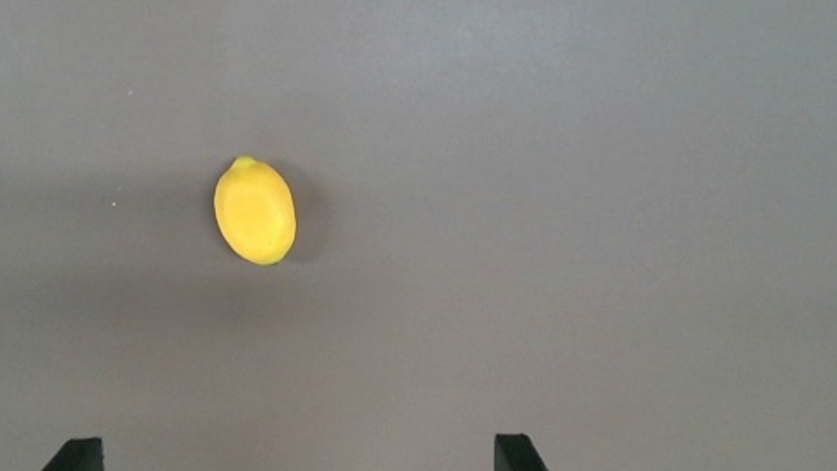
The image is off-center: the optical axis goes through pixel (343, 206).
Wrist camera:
Camera-frame coordinates of the lemon (x right, y down, z forward), in centimetres?

[-7.0, -0.5, 52.3]

